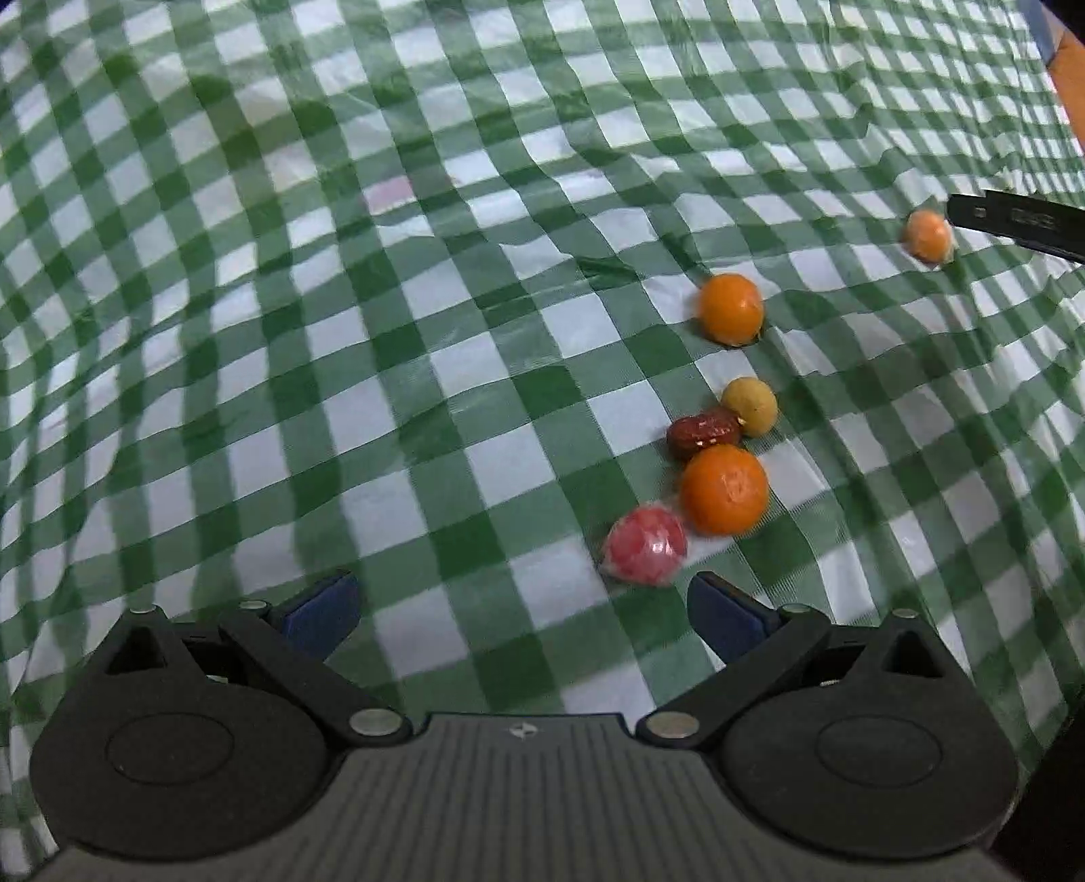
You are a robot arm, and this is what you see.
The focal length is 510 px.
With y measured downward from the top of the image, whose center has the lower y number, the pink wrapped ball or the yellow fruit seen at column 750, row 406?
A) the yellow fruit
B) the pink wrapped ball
A) the yellow fruit
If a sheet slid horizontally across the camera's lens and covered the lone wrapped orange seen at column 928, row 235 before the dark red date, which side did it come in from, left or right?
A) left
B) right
B) right
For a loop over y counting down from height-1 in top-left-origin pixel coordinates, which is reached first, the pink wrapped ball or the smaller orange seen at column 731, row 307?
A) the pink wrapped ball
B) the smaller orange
A) the pink wrapped ball
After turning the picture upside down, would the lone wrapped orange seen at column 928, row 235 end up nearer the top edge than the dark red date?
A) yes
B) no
B) no
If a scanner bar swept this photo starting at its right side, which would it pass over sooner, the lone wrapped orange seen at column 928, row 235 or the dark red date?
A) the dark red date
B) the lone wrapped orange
B) the lone wrapped orange
